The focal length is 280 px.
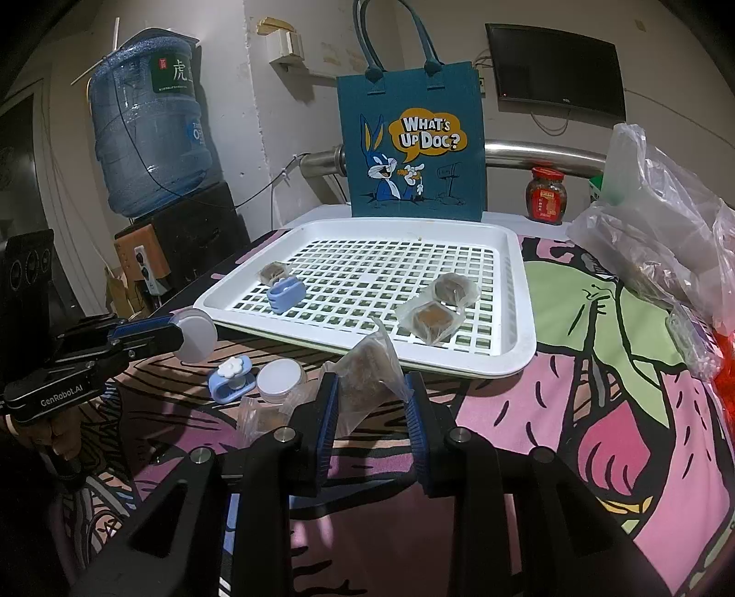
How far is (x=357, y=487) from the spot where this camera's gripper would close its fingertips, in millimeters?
64

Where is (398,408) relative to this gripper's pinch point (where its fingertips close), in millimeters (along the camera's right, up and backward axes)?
(18, -30, -48)

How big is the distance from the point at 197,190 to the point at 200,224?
8.7 cm

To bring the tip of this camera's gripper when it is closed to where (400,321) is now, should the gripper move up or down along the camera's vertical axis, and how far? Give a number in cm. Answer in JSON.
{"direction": "up", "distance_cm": 2.6}

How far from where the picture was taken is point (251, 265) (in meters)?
0.329

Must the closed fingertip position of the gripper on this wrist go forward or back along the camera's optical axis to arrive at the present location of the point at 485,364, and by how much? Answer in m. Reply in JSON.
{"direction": "forward", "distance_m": 0.024}

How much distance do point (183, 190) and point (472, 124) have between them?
21.86 inches

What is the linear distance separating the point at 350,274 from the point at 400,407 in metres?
0.178

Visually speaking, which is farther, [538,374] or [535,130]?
[535,130]

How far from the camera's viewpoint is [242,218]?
626 mm

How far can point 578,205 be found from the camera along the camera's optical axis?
1.176 meters

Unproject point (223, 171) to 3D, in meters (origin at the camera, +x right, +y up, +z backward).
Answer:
(-0.358, 0.338, -0.568)

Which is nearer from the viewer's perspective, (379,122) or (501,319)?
(501,319)

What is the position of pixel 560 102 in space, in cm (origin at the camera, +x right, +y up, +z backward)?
(97.0, 104.5, -89.0)

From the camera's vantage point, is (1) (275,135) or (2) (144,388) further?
(1) (275,135)

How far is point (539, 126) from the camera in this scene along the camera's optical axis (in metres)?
1.067

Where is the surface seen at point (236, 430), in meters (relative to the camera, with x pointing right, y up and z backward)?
(-0.094, -0.086, -0.171)

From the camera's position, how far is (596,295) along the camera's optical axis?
235 millimetres

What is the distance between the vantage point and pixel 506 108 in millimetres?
1093

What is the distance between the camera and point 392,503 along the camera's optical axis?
0.124 m

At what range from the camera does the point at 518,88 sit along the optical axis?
0.961m

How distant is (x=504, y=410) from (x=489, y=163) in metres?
0.499

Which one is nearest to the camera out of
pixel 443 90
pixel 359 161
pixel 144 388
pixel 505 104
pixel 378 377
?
pixel 378 377

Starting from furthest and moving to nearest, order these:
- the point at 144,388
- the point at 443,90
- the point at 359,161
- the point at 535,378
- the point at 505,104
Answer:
the point at 505,104, the point at 359,161, the point at 443,90, the point at 144,388, the point at 535,378

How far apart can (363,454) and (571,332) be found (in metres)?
0.199

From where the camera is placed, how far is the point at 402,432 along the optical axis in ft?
0.532

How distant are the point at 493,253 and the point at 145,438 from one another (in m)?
0.416
